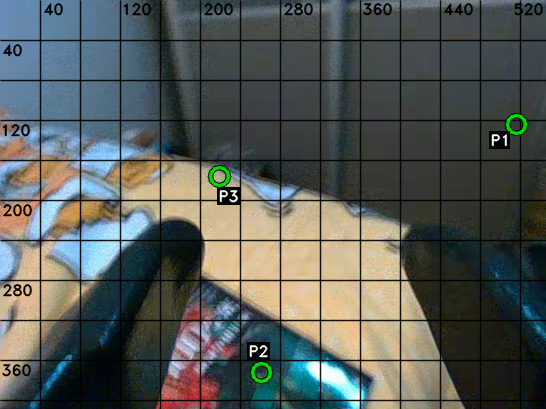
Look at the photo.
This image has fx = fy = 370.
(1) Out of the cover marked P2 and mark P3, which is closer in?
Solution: the cover marked P2
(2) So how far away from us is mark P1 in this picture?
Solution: 92 centimetres
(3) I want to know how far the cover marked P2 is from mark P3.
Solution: 34 centimetres
